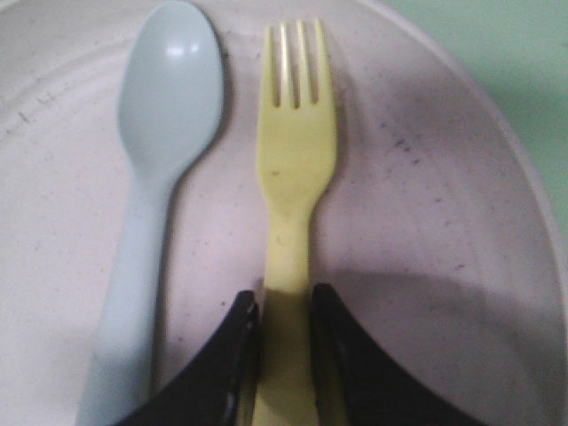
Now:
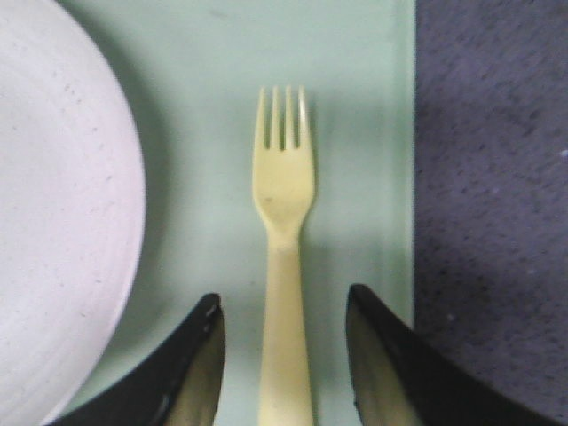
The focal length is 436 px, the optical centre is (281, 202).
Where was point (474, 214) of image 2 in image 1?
out of view
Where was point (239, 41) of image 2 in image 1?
out of view
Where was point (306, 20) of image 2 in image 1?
out of view
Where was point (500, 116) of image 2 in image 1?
out of view
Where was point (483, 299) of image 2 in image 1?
out of view
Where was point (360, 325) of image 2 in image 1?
on the gripper
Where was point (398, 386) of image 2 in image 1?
on the gripper
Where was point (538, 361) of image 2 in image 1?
out of view
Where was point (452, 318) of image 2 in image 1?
out of view
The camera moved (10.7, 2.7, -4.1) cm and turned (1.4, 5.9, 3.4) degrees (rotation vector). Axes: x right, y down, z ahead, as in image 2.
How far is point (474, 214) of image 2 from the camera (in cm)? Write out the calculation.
Match in image 1: out of view, so can't triangulate
Depth: about 18.7 cm
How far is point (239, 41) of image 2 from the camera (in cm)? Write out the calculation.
Match in image 1: out of view, so can't triangulate
Depth: about 19.1 cm
